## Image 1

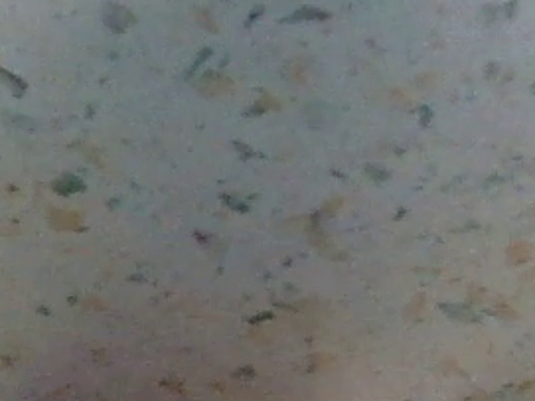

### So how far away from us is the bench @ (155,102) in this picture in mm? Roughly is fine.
~64 mm

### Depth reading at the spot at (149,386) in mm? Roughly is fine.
~78 mm

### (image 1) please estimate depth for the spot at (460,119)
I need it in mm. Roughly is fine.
~65 mm

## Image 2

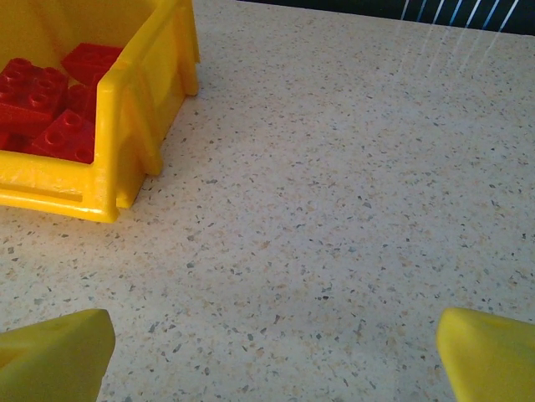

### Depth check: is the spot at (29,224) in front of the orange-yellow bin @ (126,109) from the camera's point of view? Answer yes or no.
No

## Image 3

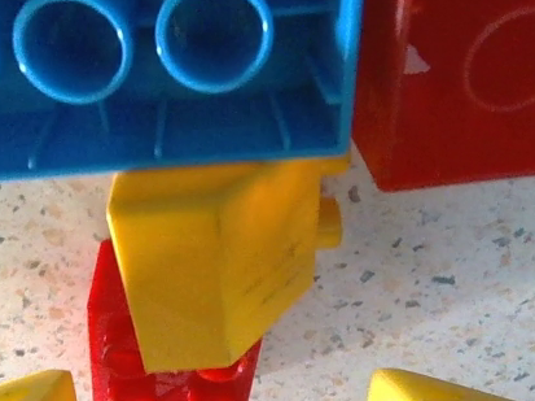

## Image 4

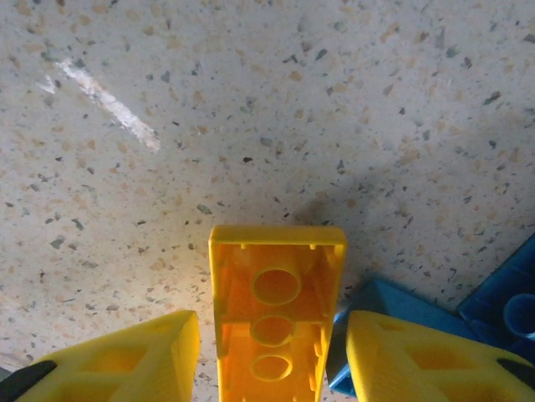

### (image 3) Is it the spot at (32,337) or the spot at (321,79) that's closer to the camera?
The spot at (321,79)

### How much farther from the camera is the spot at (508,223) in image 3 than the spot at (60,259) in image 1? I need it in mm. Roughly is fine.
38 mm

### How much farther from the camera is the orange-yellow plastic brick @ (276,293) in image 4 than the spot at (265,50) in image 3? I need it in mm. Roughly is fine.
28 mm

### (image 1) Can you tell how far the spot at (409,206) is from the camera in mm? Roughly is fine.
~68 mm

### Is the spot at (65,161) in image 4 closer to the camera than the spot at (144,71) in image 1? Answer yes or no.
No

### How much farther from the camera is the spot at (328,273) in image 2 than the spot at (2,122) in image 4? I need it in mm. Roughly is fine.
96 mm

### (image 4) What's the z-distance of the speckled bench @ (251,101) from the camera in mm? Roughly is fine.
~82 mm

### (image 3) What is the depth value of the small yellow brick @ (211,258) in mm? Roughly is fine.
~64 mm

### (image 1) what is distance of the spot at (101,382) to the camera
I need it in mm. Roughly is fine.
~78 mm

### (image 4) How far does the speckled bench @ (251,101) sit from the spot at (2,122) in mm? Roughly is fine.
~64 mm

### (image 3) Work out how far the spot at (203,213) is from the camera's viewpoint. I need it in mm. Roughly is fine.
~60 mm

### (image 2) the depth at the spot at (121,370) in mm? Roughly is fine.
~147 mm

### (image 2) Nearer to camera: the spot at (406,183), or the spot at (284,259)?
The spot at (284,259)

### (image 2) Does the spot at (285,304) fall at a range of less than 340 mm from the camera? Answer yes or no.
Yes

